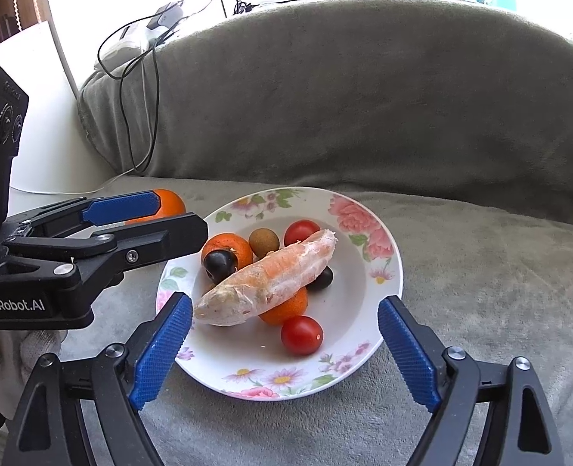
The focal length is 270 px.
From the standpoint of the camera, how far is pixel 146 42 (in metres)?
0.292

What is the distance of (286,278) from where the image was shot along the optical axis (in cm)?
14.5

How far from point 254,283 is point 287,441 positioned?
0.099m

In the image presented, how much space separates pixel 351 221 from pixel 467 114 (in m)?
0.150

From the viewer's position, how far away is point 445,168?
0.743ft

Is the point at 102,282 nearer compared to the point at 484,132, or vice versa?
the point at 102,282

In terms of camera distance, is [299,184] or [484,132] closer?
[484,132]

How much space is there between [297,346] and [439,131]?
219mm

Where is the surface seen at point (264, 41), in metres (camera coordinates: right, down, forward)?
(-0.020, -0.180, 0.203)

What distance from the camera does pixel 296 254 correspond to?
147 mm

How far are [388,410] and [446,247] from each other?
0.137m

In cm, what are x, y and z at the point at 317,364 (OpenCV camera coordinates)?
(1.7, 7.4, 13.6)

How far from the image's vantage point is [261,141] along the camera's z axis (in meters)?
0.294

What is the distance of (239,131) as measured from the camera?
11.59 inches

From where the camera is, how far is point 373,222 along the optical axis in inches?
7.55

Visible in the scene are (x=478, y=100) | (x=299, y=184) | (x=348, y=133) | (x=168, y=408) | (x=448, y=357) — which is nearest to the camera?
(x=448, y=357)

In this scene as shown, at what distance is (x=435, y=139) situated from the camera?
0.698 ft

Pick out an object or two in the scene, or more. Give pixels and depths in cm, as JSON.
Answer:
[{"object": "orange", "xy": [171, 203], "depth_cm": 24.6}, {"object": "pomelo segment", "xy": [268, 279], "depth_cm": 14.0}, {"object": "tomato", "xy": [301, 335], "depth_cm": 14.7}, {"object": "plate", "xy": [346, 367], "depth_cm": 12.5}]
